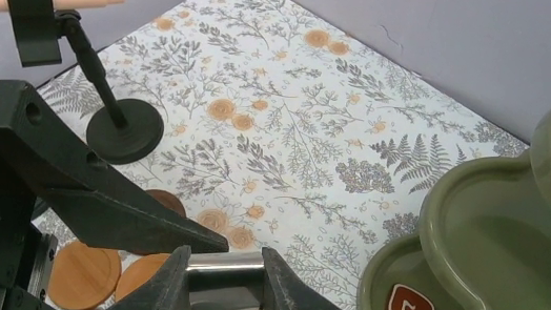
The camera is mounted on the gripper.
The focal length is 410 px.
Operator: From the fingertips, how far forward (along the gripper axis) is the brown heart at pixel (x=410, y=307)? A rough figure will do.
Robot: 11 cm
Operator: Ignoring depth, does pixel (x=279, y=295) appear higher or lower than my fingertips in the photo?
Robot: Lower
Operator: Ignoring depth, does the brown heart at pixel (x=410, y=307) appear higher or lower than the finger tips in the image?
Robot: Lower
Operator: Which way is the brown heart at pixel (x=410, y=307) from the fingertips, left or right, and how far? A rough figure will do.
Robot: Right by 18 cm
